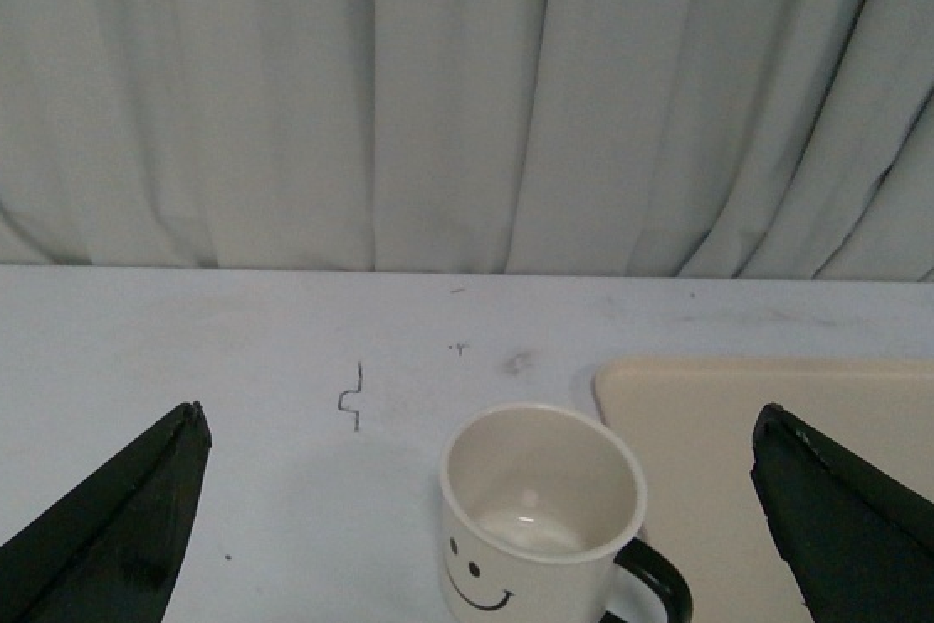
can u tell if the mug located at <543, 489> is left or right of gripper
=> right
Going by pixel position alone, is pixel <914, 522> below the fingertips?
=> yes
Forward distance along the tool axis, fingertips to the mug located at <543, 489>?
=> about 18.4 cm
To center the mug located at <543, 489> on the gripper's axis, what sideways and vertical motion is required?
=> right 6.8 cm and down 22.4 cm
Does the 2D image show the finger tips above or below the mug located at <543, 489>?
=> above
